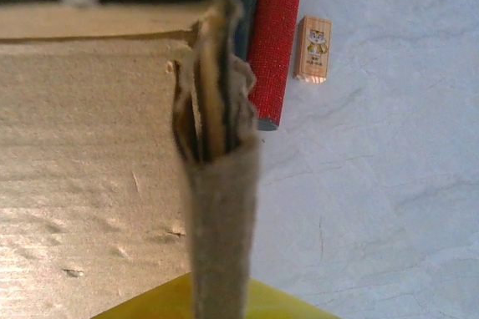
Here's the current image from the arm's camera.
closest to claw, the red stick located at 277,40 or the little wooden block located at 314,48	the red stick
